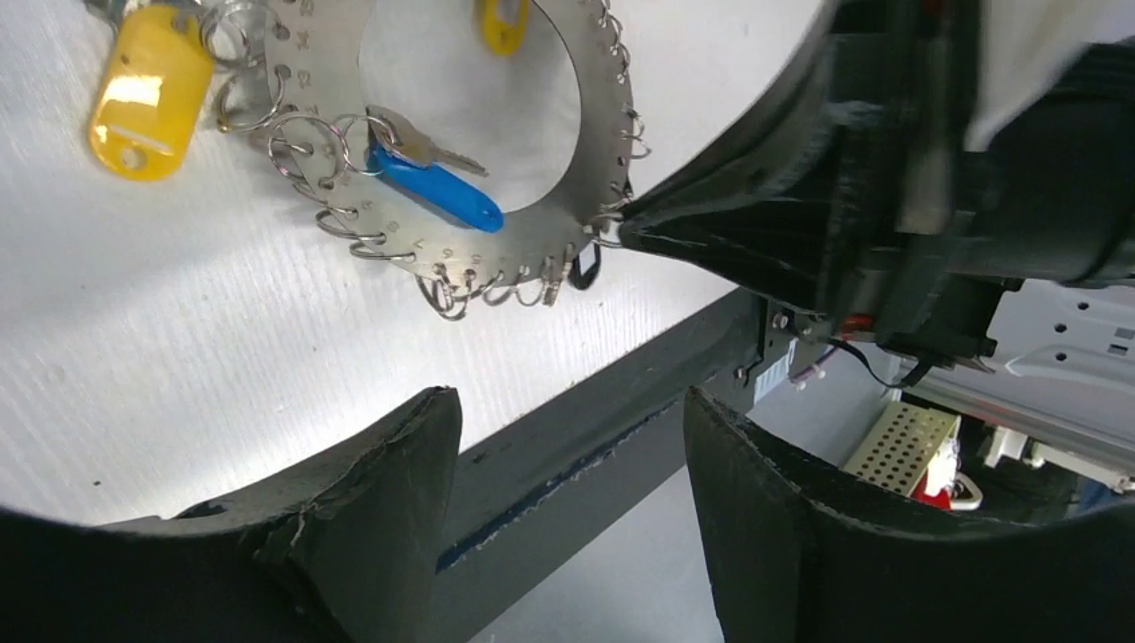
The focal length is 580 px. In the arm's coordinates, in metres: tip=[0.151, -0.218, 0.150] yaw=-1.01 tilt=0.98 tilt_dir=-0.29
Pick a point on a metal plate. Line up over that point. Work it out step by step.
Metal plate: pixel (541, 237)
Spot straight below the gripper: (336, 311)
Error right in the picture ≈ 0.061 m
Error up in the picture ≈ 0.027 m
Picture right, in the arm's axes = (cos(yaw), sin(yaw)) = (cos(-1.01), sin(-1.01)) = (0.532, -0.847)
Picture up, in the arm's axes = (-sin(yaw), cos(yaw)) = (0.847, 0.532)
Move = error right × picture right + error up × picture up = 0.061 × (0.532, -0.847) + 0.027 × (0.847, 0.532) = (0.055, -0.037) m
Target = tip + move = (0.151, -0.218) + (0.055, -0.037) = (0.206, -0.255) m
Length of the move = √(0.055² + (-0.037)²) = 0.066 m
Already lined up (within 0.02 m)? 0.066 ≥ 0.02, so no
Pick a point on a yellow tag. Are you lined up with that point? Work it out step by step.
Yellow tag: pixel (159, 70)
Spot straight below the gripper: (336, 311)
Error right in the picture ≈ -0.048 m
Error up in the picture ≈ 0.083 m
Picture right, in the arm's axes = (cos(yaw), sin(yaw)) = (cos(-1.01), sin(-1.01)) = (0.532, -0.847)
Picture up, in the arm's axes = (-sin(yaw), cos(yaw)) = (0.847, 0.532)
Move = error right × picture right + error up × picture up = -0.048 × (0.532, -0.847) + 0.083 × (0.847, 0.532) = (0.045, 0.085) m
Target = tip + move = (0.151, -0.218) + (0.045, 0.085) = (0.196, -0.133) m
Length of the move = √(0.045² + 0.085²) = 0.096 m
Lined up (within 0.02 m)? 0.096 ≥ 0.02, so no
